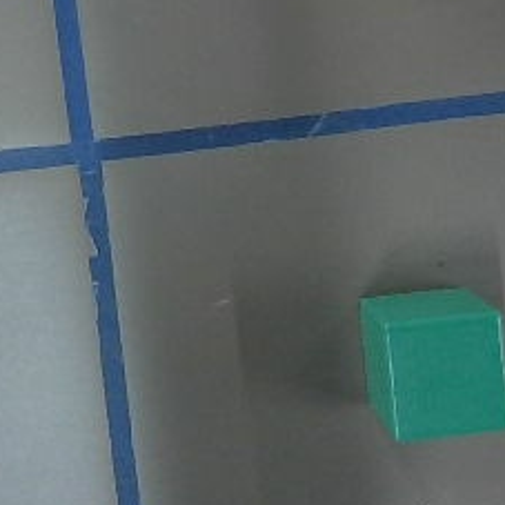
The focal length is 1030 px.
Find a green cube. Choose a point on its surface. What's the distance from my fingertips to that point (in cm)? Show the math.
Where the fingertips would meet: pixel (284, 480), depth ≈ 16.0 cm
Green cube: pixel (437, 372), depth ≈ 41.6 cm
Ahead = object depth − fingertip depth = 41.6 − 16.0 = 25.6 cm
Right of the fingertips ≈ 8.2 cm
Down from the fingertips ≈ 4.8 cm
Straight-line distance = √(ahead² + right² + down²) = √(25.6² + 8.2² + 4.8²) = 27.3 cm
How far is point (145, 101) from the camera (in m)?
0.454
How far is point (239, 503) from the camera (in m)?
0.464
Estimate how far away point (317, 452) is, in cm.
46.5
